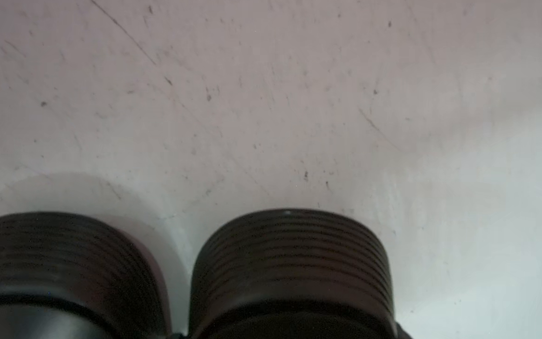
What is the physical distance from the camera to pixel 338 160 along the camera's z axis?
106 mm

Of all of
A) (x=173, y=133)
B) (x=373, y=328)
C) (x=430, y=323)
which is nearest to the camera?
(x=373, y=328)

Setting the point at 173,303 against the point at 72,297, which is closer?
the point at 72,297

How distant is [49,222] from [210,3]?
0.249ft

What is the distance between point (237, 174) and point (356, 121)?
0.04 metres

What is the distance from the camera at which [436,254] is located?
4.57 inches

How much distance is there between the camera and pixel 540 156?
11.0 cm

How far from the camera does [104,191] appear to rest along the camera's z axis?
0.340 feet

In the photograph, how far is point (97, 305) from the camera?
0.09m

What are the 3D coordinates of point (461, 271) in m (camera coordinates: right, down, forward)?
(0.074, 0.037, 0.119)

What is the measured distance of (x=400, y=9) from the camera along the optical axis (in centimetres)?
9.6

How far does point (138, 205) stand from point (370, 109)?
3.24 inches

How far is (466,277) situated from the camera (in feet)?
0.39

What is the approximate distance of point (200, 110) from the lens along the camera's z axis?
99mm

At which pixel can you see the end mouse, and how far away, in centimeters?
(290, 267), 8.2 centimeters

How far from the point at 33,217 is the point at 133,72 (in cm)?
4.9

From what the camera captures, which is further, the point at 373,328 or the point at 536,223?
the point at 536,223

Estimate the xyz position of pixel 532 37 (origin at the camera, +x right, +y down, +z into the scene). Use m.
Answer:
(0.086, -0.041, 0.100)
